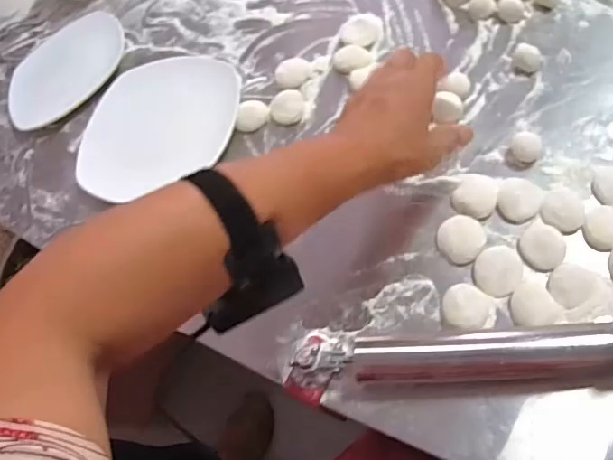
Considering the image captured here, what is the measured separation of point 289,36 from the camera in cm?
58.4

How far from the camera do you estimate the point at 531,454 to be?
0.351 meters

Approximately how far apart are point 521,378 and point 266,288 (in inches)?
7.49

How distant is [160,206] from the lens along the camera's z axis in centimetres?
28.5

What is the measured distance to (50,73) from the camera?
63.0 cm

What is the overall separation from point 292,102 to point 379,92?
17.1 centimetres

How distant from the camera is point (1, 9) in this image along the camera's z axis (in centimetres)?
80.5

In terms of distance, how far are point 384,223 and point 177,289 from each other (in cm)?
23.6

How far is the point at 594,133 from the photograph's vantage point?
1.462 ft

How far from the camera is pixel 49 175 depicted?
585mm

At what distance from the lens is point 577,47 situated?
492 millimetres

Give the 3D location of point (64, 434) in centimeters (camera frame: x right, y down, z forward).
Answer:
(-9.9, 8.0, 19.6)

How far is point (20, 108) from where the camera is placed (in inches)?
24.55

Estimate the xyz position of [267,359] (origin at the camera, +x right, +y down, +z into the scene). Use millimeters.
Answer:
(-32, 103, 433)

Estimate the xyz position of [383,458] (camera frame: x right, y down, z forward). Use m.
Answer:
(0.062, 0.187, 0.424)
